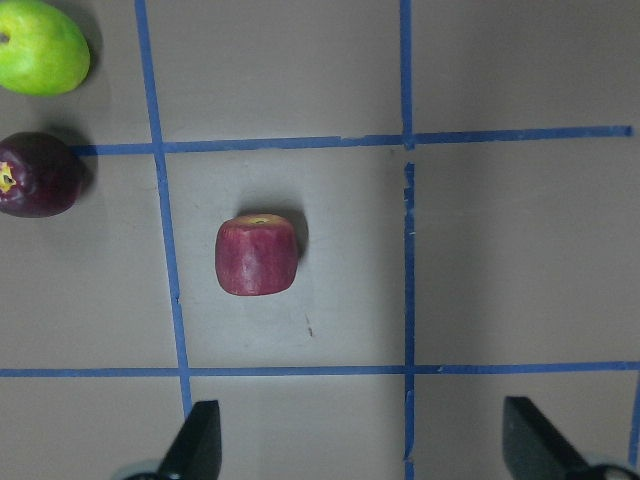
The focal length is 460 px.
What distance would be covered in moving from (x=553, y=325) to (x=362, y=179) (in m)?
0.24

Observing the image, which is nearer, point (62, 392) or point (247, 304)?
point (247, 304)

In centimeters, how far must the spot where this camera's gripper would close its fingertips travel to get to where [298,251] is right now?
31.0

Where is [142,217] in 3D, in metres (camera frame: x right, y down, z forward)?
(-0.180, -0.024, 0.463)

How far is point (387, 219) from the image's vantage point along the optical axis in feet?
1.48

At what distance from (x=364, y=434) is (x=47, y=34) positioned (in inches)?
19.09

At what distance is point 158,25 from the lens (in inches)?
16.61

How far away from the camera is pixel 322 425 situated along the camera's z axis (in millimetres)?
508

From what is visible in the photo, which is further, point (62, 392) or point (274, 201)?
point (62, 392)

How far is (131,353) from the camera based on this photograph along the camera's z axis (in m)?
0.50

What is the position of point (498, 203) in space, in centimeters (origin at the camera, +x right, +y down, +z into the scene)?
(16.8, -3.7, 44.3)

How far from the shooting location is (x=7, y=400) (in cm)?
51.9

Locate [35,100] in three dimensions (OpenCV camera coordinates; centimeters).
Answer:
(-27.6, -13.6, 44.4)

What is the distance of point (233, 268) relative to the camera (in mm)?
397

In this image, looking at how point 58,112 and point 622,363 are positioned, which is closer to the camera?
point 58,112

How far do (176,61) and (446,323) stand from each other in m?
0.36

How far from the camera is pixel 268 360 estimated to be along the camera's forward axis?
493 mm

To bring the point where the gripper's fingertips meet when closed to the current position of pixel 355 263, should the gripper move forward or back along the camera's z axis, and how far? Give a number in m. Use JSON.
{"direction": "forward", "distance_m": 0.304}

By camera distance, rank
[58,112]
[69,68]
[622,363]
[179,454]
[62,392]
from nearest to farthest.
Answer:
[179,454], [69,68], [58,112], [622,363], [62,392]

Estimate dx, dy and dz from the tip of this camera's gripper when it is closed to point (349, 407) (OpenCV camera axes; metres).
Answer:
(0.017, 0.122, 0.342)

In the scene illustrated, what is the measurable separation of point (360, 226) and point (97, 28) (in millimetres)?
306

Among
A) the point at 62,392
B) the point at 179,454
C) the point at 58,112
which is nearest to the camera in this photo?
the point at 179,454

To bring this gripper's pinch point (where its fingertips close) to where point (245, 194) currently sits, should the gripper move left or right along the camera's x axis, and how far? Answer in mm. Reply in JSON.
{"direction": "left", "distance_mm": 88}

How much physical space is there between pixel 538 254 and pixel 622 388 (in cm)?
17.7

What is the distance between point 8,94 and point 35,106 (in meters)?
0.03

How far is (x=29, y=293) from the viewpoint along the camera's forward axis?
0.49m

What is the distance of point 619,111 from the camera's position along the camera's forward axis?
0.42 m
